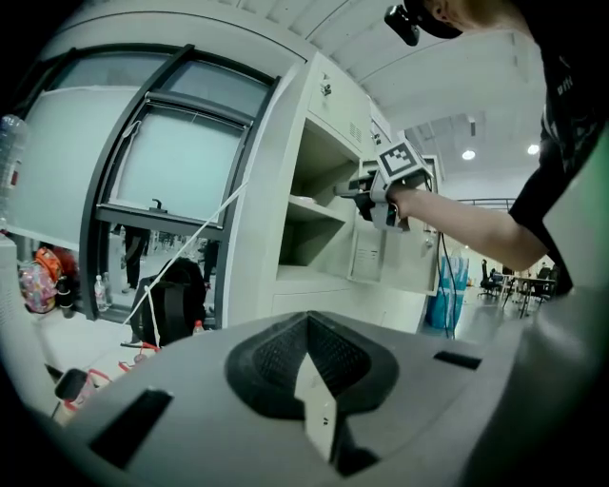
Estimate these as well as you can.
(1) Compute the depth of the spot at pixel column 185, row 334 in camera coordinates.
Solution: About 46.5 cm.
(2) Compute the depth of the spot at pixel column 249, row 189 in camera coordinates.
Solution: About 51.9 cm.
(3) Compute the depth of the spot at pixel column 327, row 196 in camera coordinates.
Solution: About 59.9 cm.
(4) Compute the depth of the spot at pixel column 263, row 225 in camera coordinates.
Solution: About 31.3 cm.
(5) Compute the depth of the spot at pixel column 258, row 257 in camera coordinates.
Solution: About 30.5 cm.
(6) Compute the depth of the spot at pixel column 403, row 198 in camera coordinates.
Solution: About 22.0 cm.
